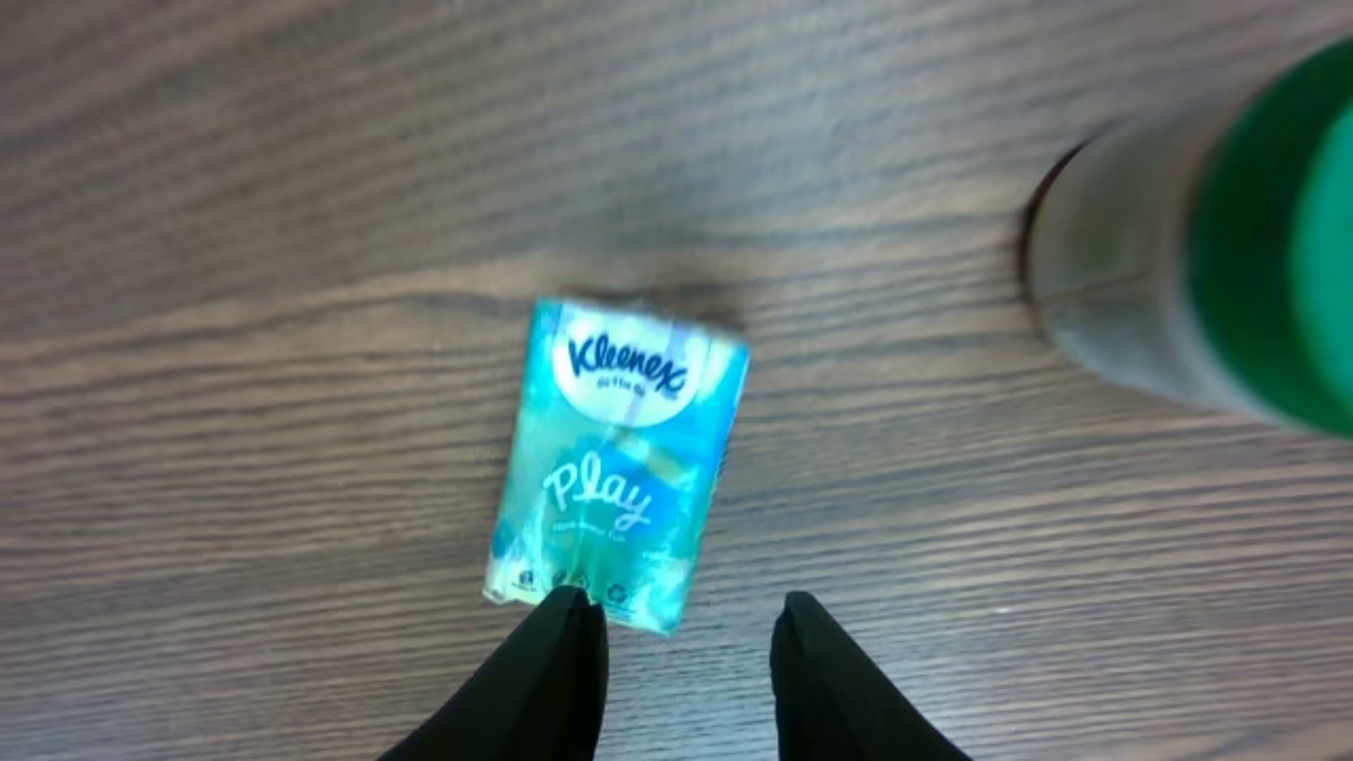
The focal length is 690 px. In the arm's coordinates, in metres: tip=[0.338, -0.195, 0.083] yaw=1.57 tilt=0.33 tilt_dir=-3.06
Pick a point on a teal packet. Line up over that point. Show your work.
Teal packet: at (631, 387)
Spot straight below the gripper: (682, 491)
Offset right in the image ≈ -0.012 m
Offset up in the image ≈ 0.025 m
Image right, in the arm's axes = (cos(yaw), sin(yaw)) = (cos(1.57), sin(1.57)) = (0.001, 1.000)
Image up, in the arm's axes = (-sin(yaw), cos(yaw)) = (-1.000, 0.001)
Move = offset right × image right + offset up × image up = -0.012 × (0.001, 1.000) + 0.025 × (-1.000, 0.001) = (-0.025, -0.012) m
Goal = tip + move = (0.338, -0.195) + (-0.025, -0.012) = (0.313, -0.207) m
Distance to move = √((-0.025)² + (-0.012)²) = 0.028 m
Lined up before the move (within 0.02 m)? 0.028 ≥ 0.02, so no
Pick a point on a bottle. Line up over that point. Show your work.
Bottle: at (1191, 244)
Spot straight below the gripper: (682, 491)
Offset right in the image ≈ 0.085 m
Offset up in the image ≈ 0.055 m
Image right, in the arm's axes = (cos(yaw), sin(yaw)) = (cos(1.57), sin(1.57)) = (0.001, 1.000)
Image up, in the arm's axes = (-sin(yaw), cos(yaw)) = (-1.000, 0.001)
Move = offset right × image right + offset up × image up = 0.085 × (0.001, 1.000) + 0.055 × (-1.000, 0.001) = (-0.055, 0.085) m
Goal = tip + move = (0.338, -0.195) + (-0.055, 0.085) = (0.283, -0.110) m
Distance to move = √((-0.055)² + 0.085²) = 0.101 m
Lined up before the move (within 0.02 m)? 0.101 ≥ 0.02, so no
